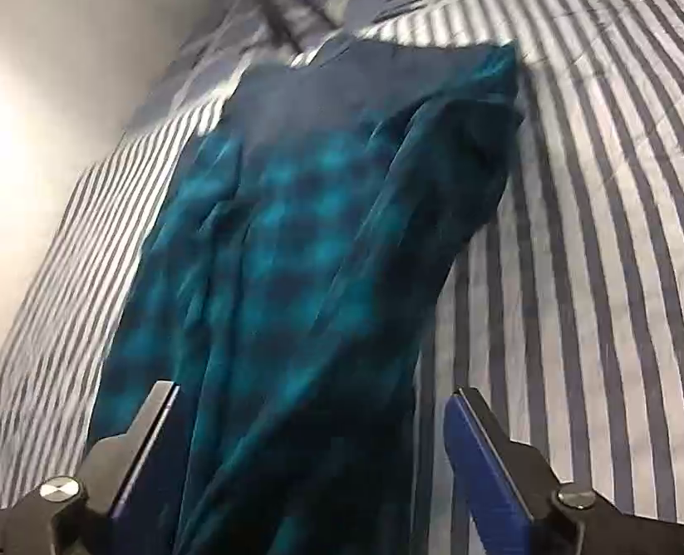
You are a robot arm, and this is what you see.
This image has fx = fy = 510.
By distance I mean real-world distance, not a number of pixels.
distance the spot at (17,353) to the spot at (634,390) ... 0.682 m
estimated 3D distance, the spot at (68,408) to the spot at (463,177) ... 0.433 m
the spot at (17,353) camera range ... 0.580 m
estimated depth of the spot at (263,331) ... 0.363 m
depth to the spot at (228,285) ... 0.400 m
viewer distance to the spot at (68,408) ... 0.459 m
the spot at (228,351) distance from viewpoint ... 0.362 m
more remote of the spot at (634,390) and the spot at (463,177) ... The spot at (463,177)
